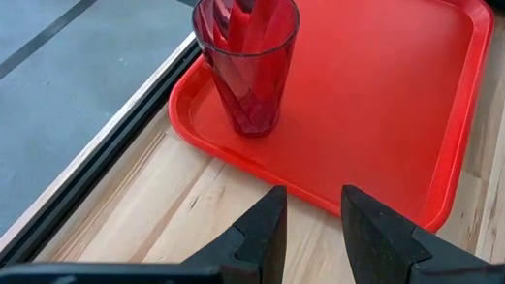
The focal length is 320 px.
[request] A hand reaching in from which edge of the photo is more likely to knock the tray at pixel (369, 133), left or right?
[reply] right
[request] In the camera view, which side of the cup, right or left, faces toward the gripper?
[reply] right
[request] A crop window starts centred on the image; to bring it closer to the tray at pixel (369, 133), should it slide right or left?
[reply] right
